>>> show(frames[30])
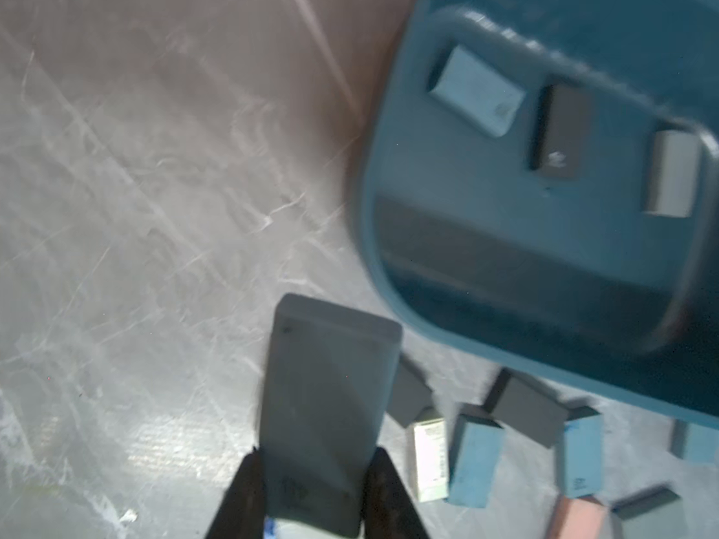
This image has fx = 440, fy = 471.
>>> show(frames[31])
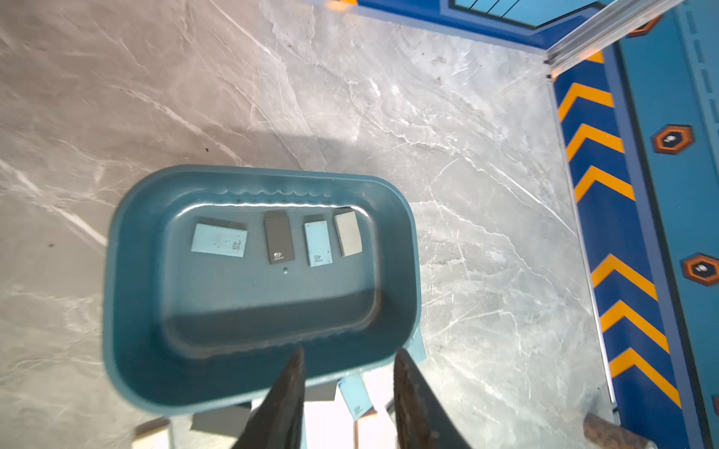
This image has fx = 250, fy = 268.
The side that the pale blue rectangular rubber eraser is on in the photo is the left.
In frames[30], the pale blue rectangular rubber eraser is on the right.
